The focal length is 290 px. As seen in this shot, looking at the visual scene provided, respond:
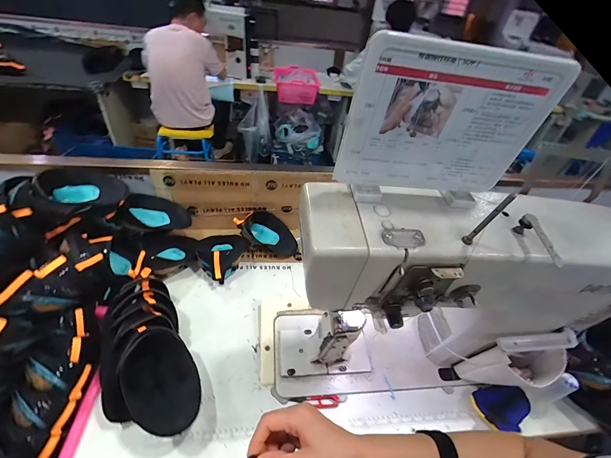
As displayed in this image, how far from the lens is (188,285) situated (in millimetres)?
777

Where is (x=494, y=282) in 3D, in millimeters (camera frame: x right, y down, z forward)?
(258, 73, 399)

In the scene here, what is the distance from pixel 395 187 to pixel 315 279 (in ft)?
0.504

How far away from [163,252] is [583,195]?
1670 mm

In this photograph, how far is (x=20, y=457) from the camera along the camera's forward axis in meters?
0.449

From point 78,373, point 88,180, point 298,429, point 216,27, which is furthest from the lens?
point 216,27

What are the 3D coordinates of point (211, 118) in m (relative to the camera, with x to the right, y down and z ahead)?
(-0.685, -0.808, 2.137)

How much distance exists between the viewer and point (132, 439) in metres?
0.508

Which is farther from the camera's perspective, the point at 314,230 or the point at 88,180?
the point at 88,180

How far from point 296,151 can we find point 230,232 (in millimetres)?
1633

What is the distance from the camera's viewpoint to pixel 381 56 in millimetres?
257

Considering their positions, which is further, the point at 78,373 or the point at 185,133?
the point at 185,133

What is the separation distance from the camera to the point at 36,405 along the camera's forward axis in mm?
492

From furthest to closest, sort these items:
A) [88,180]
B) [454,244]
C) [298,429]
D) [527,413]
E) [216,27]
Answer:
[216,27]
[88,180]
[527,413]
[454,244]
[298,429]

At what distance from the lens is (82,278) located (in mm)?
631

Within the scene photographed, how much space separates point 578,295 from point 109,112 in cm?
279.6

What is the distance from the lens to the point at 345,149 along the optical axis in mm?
330

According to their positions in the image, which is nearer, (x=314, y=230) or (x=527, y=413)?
(x=314, y=230)

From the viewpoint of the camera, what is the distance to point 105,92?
221.1 cm

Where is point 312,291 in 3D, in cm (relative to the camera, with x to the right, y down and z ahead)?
(0.8, 8.0, 37.7)

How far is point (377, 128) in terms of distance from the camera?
1.020 ft

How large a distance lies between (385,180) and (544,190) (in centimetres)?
116.6

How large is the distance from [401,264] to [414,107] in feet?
0.558
